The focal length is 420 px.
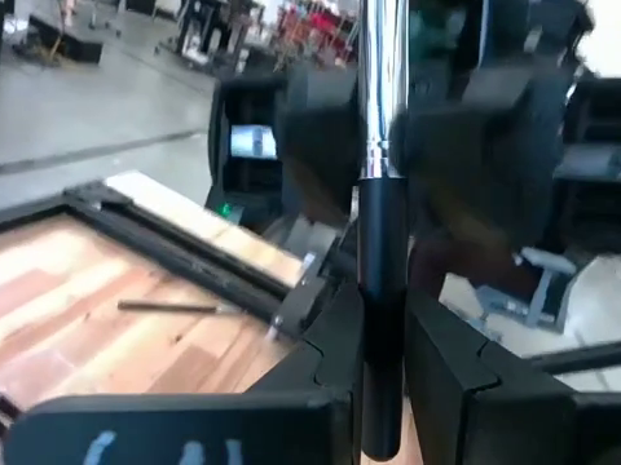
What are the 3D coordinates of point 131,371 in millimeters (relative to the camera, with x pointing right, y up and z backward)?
(-162, -127, -396)

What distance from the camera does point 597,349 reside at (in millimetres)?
423

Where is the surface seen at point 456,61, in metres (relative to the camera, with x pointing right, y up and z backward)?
(0.064, 0.075, -0.178)

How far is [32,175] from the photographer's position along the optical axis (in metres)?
2.206

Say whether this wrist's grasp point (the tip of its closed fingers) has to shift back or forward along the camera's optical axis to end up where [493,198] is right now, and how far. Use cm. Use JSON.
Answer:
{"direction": "forward", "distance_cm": 2.2}

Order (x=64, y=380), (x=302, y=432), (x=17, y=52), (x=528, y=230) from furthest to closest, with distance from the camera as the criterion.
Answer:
1. (x=17, y=52)
2. (x=64, y=380)
3. (x=528, y=230)
4. (x=302, y=432)

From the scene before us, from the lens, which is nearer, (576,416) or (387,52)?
(576,416)

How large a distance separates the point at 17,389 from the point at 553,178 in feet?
1.313

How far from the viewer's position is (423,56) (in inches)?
7.09

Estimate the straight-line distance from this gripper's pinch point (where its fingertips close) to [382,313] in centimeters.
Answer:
1.2

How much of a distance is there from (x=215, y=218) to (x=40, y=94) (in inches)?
119.58

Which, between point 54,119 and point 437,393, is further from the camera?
point 54,119

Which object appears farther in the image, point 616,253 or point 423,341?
point 616,253

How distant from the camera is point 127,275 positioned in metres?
0.505

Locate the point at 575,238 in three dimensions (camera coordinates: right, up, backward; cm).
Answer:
(9.7, -0.2, -14.4)

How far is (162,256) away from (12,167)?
6.917ft

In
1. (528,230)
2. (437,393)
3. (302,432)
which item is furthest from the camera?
(528,230)

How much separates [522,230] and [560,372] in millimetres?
393

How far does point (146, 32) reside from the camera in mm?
5250

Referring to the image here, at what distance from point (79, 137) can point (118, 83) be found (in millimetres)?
1343

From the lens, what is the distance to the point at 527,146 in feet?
0.430

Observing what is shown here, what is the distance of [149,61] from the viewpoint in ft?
15.650

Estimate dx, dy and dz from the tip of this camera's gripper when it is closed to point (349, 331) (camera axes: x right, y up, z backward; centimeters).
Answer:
(-1.3, 0.2, 3.0)

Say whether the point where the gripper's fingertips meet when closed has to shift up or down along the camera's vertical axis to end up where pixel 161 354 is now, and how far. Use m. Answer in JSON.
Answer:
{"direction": "down", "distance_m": 0.101}

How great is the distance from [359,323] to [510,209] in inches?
3.19

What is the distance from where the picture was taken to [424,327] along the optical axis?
8.0cm

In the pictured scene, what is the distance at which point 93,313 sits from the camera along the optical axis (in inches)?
17.28
